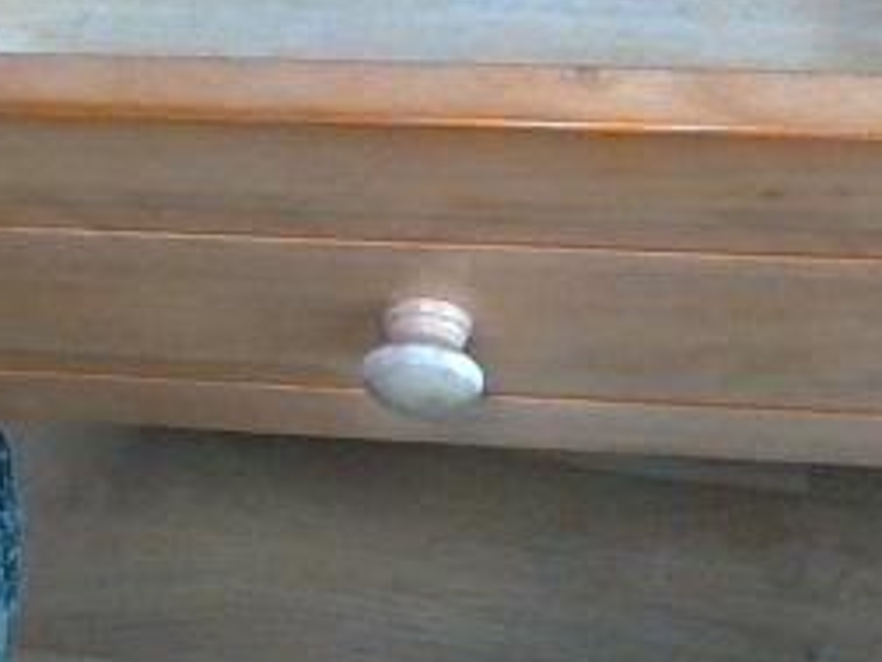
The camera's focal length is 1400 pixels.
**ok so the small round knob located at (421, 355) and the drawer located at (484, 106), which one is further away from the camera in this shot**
small round knob

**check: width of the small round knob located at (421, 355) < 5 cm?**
yes

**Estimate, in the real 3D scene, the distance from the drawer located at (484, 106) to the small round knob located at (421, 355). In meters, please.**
0.065

